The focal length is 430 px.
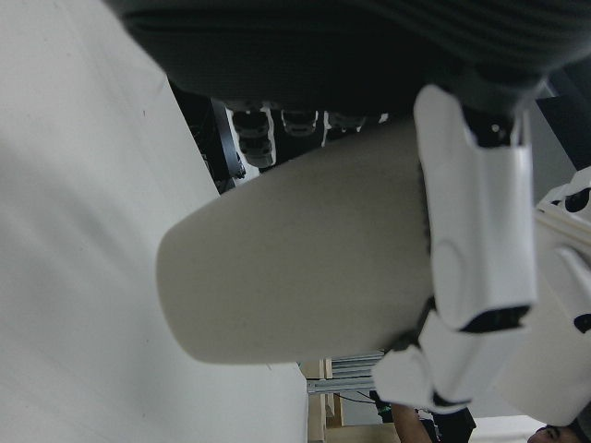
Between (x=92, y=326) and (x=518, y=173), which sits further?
(x=92, y=326)

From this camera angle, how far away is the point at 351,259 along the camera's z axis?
0.10 metres

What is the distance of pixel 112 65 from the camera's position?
1.381 ft

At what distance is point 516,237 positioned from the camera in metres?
0.08

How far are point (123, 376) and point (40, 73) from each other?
259 millimetres

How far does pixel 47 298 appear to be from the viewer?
30.1 cm

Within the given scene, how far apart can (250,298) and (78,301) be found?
0.27 m

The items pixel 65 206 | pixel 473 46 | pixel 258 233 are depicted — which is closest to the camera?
pixel 473 46

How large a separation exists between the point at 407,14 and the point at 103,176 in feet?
1.24

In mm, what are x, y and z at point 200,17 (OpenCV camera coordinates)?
(-16, -35, 73)

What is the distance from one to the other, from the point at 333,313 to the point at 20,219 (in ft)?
0.87

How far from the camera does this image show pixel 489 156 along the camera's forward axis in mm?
73

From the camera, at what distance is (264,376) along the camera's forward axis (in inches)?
32.90

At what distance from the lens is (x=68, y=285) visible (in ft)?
1.06

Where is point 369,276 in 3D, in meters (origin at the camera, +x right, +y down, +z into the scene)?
(0.018, 0.014, 0.104)

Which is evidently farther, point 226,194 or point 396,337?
point 226,194

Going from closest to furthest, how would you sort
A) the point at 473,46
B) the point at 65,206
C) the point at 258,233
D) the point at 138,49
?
the point at 473,46 → the point at 258,233 → the point at 65,206 → the point at 138,49

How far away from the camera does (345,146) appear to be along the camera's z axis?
0.379 feet

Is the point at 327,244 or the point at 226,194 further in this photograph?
the point at 226,194

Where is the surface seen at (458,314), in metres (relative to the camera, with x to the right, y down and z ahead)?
(0.030, 0.018, 0.080)

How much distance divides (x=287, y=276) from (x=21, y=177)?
263 mm

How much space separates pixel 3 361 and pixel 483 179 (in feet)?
0.97

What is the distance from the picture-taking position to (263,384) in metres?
0.82
